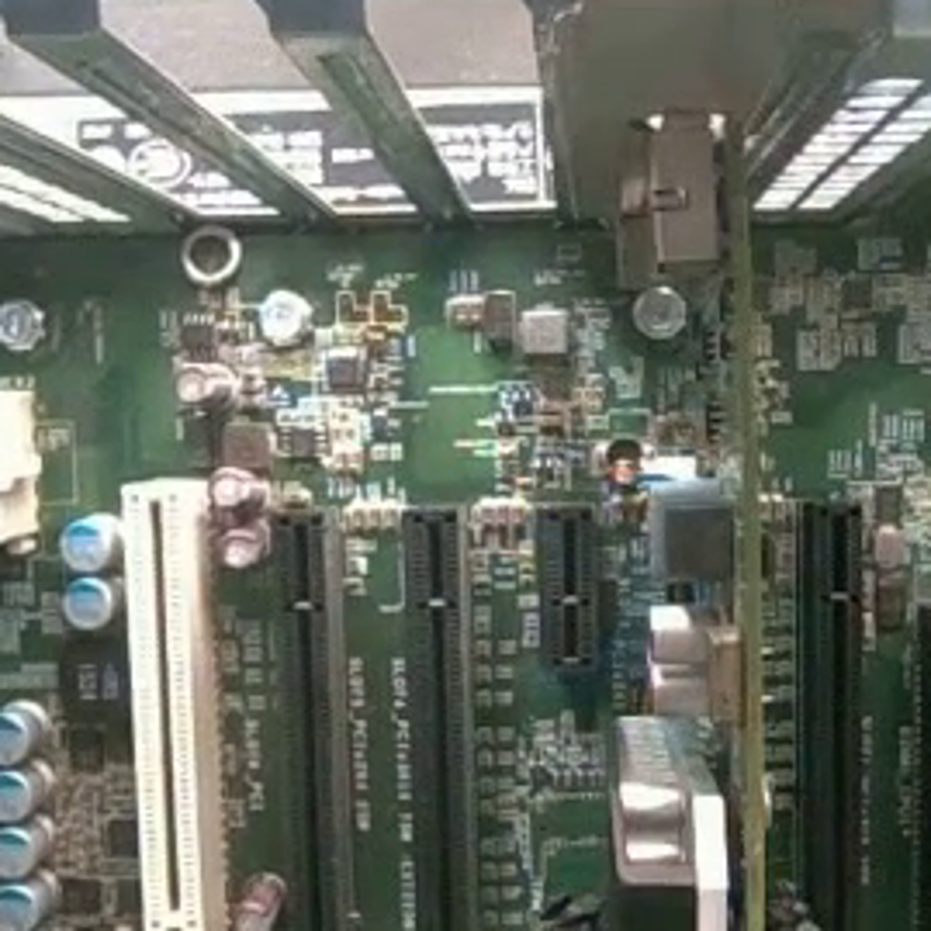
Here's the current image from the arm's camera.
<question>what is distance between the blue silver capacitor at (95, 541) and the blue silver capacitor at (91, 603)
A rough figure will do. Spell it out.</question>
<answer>one centimetre</answer>
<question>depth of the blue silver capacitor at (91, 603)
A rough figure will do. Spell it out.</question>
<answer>twenty-one centimetres</answer>
